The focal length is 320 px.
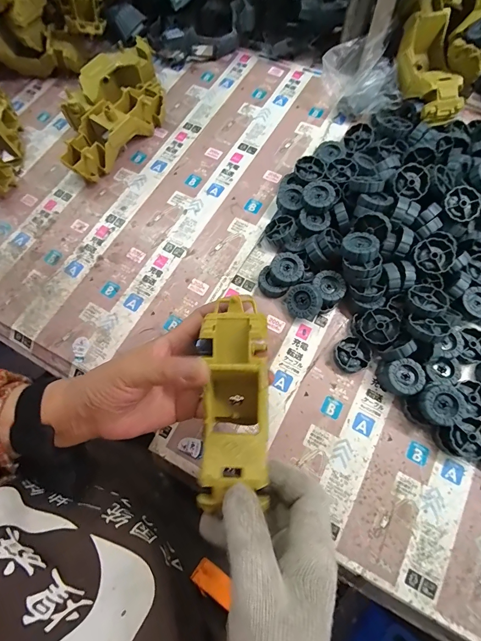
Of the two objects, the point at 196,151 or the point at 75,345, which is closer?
the point at 75,345

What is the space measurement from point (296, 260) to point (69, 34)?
530mm

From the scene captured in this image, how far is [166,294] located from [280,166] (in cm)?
24.1

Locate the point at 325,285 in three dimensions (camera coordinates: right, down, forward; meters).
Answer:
(0.098, -0.040, 0.374)

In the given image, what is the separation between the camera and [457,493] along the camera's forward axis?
1.058 feet

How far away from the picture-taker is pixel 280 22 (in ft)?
1.91

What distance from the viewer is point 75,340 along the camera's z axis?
381mm

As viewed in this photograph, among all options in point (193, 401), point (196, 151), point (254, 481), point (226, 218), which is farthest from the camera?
point (196, 151)

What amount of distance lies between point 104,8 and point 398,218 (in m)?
0.60

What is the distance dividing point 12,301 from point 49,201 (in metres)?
0.16

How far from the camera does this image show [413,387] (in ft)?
1.10

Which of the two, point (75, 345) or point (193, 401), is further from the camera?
point (75, 345)

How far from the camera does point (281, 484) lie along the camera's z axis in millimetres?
257

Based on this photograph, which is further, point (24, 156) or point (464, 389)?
point (24, 156)

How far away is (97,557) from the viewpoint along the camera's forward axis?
25.4 cm

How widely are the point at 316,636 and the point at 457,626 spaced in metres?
0.19

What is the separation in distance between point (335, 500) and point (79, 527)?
23.4 centimetres

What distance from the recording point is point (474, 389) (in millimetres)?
346

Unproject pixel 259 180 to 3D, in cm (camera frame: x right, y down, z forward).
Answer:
(2.6, -19.3, 44.8)

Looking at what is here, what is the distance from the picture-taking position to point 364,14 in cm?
44.9

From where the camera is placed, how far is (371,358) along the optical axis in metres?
0.37

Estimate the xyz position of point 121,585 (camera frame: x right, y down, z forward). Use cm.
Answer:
(-8.7, 19.5, 23.7)

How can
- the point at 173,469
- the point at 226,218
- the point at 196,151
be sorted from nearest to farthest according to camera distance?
the point at 173,469, the point at 226,218, the point at 196,151
